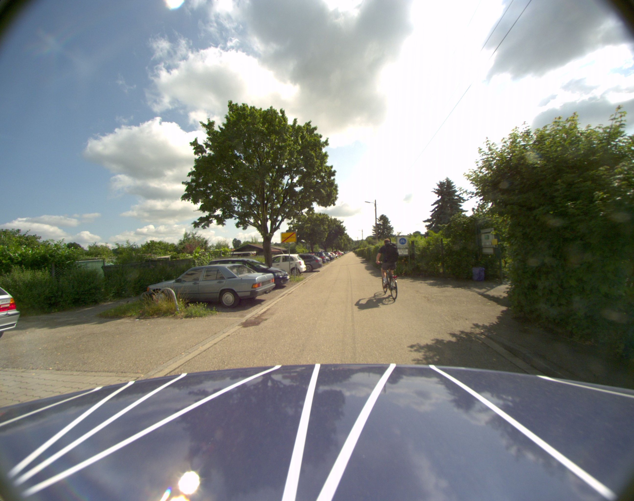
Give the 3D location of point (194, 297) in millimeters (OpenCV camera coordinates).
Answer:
(-4341, 1568, 7796)

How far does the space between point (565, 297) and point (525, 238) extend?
1080 mm

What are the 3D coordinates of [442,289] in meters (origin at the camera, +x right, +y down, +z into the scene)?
(4.60, 1.36, 8.26)

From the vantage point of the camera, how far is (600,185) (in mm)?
2954

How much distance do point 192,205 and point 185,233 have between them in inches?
767

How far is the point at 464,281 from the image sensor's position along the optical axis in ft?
31.0

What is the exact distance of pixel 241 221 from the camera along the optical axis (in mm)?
13651

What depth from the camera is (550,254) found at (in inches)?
142

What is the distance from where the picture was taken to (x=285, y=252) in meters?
40.1

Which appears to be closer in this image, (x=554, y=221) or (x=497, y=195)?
(x=554, y=221)

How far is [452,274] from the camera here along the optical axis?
32.3 feet

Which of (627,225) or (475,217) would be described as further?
(475,217)

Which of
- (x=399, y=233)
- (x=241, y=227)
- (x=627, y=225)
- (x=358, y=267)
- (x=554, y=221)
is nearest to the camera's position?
(x=627, y=225)

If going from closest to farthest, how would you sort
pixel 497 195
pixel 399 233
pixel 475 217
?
pixel 497 195 → pixel 475 217 → pixel 399 233

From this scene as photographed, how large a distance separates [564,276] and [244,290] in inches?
274

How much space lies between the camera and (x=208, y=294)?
23.0 feet

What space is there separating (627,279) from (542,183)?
1573 mm

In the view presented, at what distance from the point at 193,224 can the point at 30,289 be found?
22.5 feet

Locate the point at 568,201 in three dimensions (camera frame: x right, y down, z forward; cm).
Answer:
(345, -70, 307)

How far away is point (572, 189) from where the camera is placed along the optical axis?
2.98 m

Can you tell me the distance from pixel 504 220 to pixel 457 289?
4.92 m

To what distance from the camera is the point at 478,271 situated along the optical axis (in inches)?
354

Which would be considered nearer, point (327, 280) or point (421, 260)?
point (421, 260)
